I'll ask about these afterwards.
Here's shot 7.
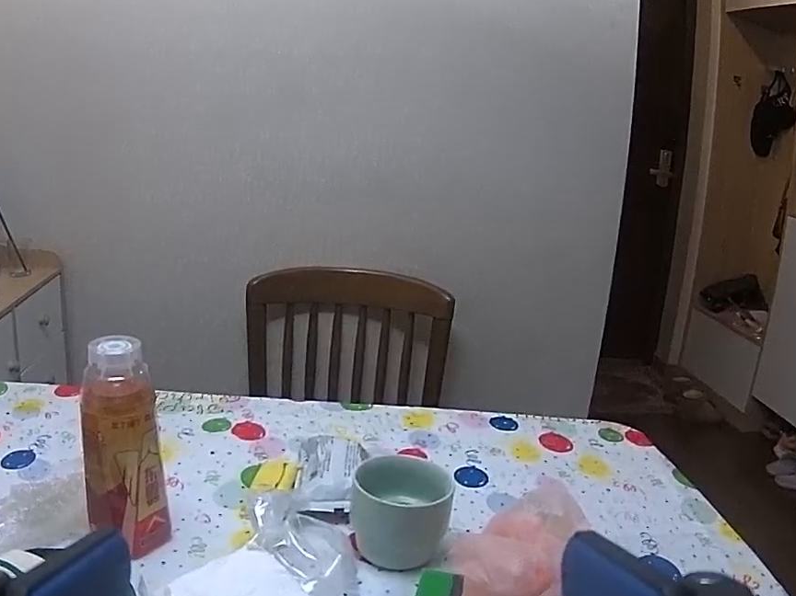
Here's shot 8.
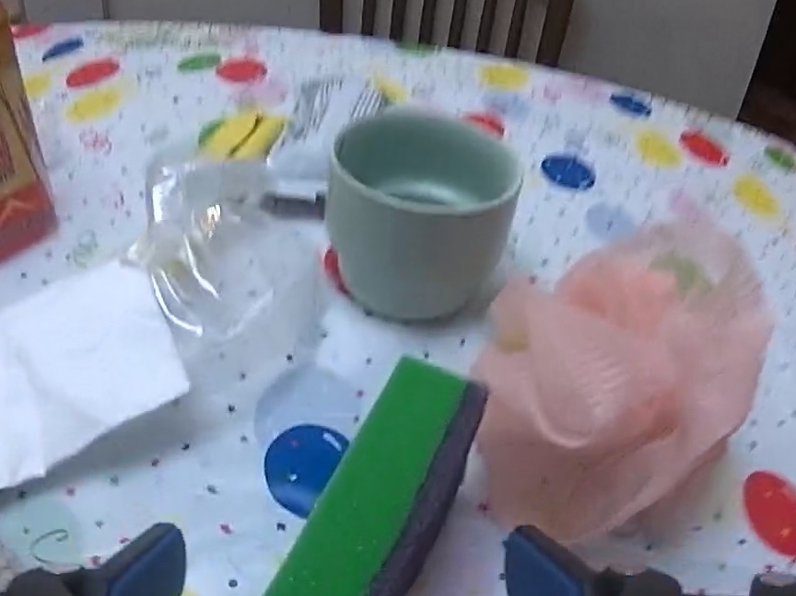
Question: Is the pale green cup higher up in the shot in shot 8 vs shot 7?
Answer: yes

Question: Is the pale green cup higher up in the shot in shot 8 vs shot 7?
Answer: yes

